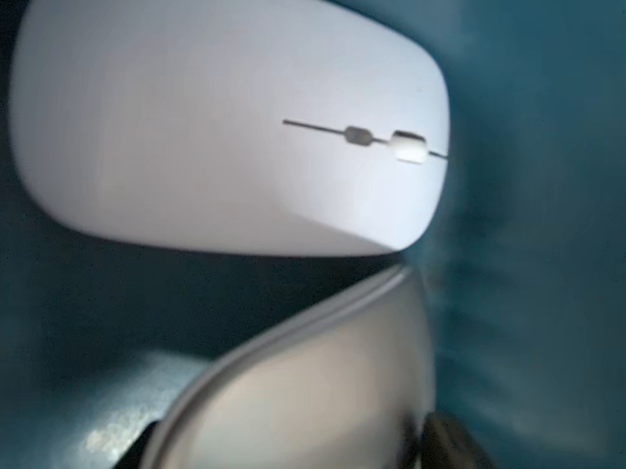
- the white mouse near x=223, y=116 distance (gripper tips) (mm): 66
